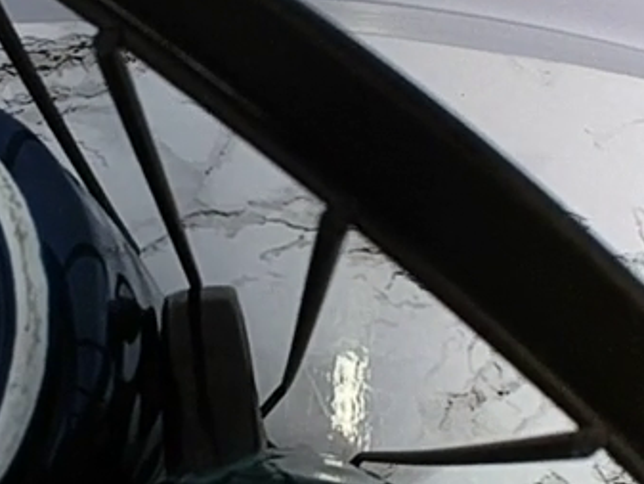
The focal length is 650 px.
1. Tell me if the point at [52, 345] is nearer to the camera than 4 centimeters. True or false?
false
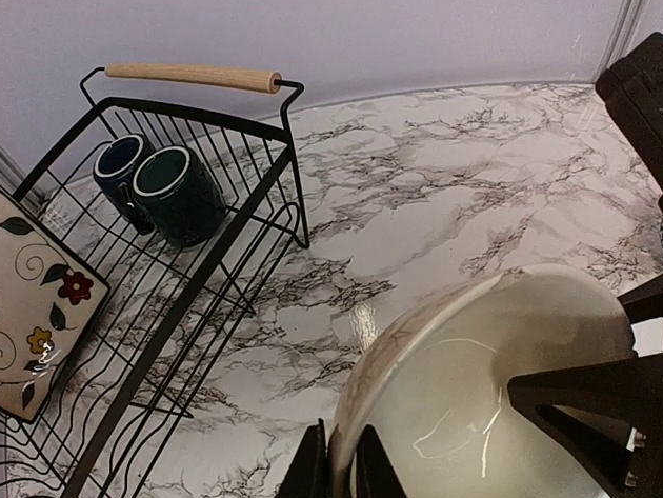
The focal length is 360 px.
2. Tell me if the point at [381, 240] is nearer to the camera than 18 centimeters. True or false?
false
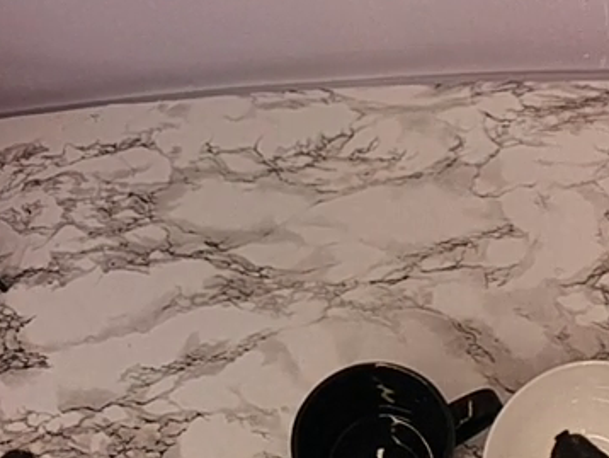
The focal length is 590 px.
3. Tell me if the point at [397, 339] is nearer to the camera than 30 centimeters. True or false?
false
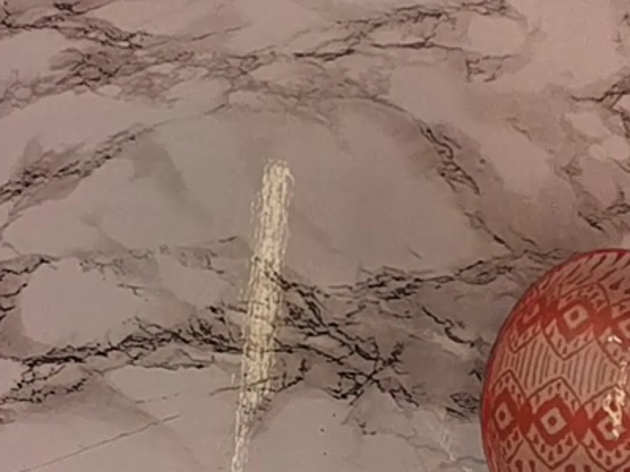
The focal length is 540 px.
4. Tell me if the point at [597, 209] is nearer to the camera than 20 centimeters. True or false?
false
